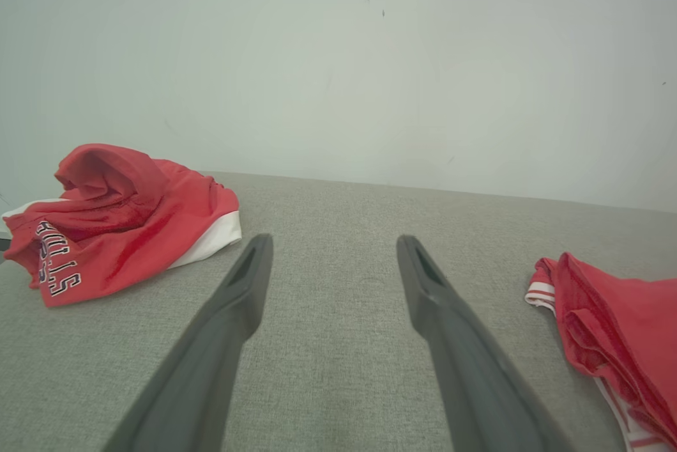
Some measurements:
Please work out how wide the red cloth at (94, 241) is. Around 4.2 inches, I'd say.
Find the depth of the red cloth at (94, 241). Its depth is about 9.5 inches.
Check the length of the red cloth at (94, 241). I'd say 7.1 inches.
